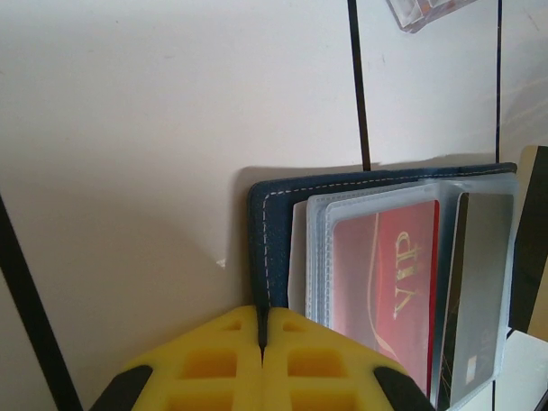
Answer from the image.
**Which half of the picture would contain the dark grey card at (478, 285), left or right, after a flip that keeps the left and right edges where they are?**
right

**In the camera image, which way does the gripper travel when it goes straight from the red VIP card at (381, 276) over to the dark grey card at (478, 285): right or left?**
right

